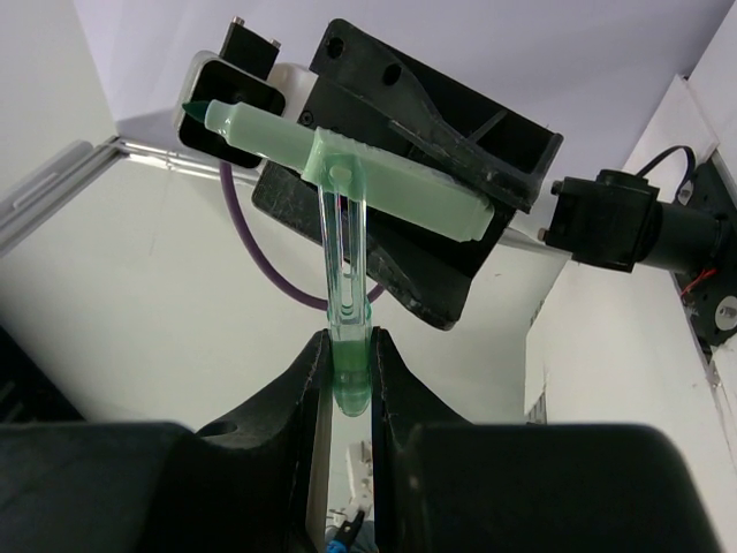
1. Is pixel (646,334) less than 40 inches from the camera? (yes/no)
yes
2. How far does the camera sit from pixel (303,100) (inches)? Round it. Number only.
8
3. Estimate depth: pixel (78,354). I need it in inches. Round it. Number only.
68
4. If I'm looking through this camera, how far away is pixel (63,217) (inches)? Round it. Number only.
45
